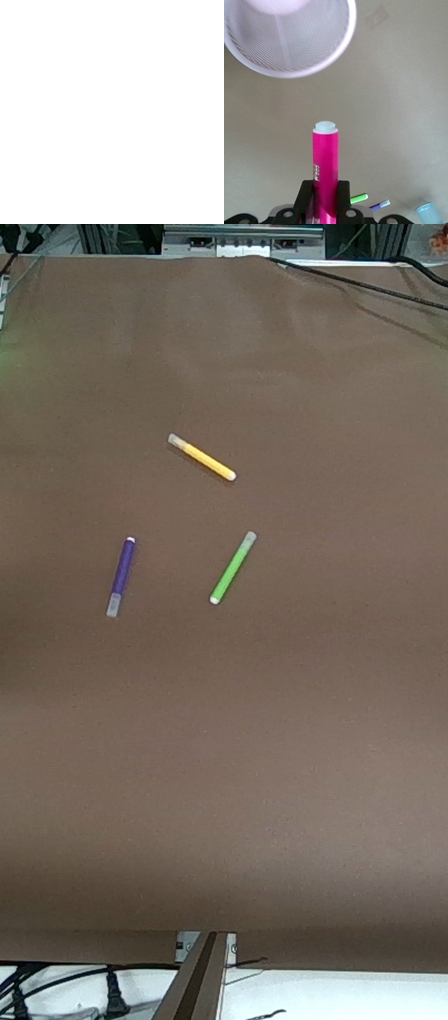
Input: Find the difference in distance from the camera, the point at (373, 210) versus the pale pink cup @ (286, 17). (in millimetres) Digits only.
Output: 613
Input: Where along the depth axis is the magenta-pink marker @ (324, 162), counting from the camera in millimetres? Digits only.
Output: 140
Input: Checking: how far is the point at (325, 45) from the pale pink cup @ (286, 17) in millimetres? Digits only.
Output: 75
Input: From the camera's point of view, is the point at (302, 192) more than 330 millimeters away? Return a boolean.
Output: false
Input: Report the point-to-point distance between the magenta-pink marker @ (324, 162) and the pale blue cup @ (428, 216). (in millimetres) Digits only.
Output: 1196
